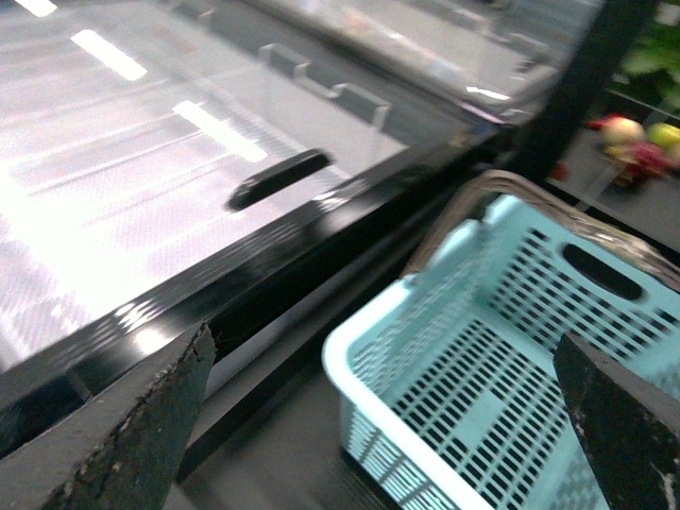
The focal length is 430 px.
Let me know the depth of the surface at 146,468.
around 7.3 cm

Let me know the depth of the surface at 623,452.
around 7.8 cm

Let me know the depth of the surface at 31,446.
around 6.2 cm

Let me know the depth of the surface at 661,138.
around 118.3 cm

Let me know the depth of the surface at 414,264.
around 38.7 cm

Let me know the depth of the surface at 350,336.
around 35.2 cm

